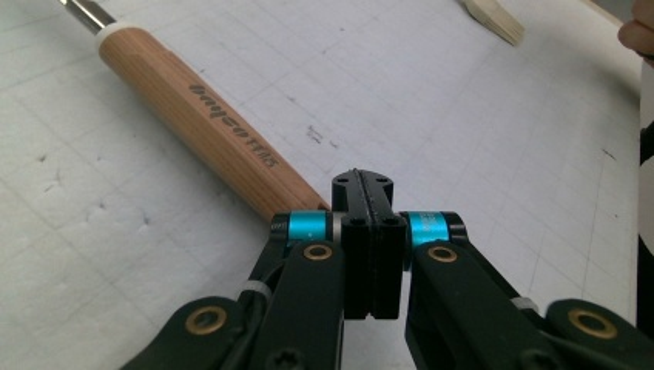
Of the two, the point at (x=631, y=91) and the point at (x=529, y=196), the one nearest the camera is the point at (x=529, y=196).
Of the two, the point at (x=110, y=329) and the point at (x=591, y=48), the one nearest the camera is the point at (x=110, y=329).
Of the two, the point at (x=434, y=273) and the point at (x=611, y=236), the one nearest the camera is the point at (x=434, y=273).
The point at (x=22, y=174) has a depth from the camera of 10.3 centimetres.
